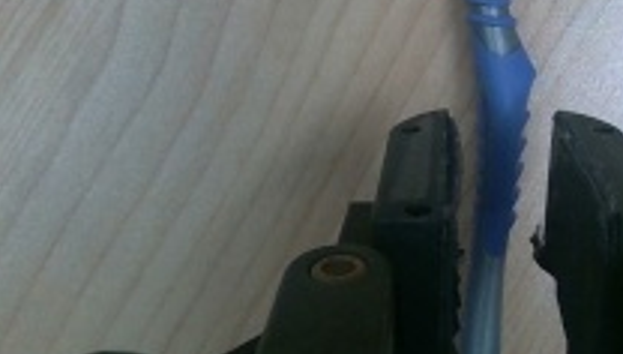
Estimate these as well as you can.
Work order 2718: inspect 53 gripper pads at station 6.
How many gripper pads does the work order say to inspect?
The work order says to inspect 53 gripper pads.
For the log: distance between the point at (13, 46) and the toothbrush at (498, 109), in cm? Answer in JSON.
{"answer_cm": 9.1}
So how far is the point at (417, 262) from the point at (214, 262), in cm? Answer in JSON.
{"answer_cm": 6.6}
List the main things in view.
Gripper jaws, blue ridged handle, light tabletop
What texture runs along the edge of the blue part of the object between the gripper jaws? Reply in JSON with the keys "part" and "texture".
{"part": "blue section", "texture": "row of ridges"}
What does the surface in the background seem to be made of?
It seems to be made of wood or a wood-look laminate.
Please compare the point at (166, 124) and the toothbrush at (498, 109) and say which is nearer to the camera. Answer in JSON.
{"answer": "toothbrush at (498, 109)"}
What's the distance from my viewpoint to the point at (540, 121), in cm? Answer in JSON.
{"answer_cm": 11.9}
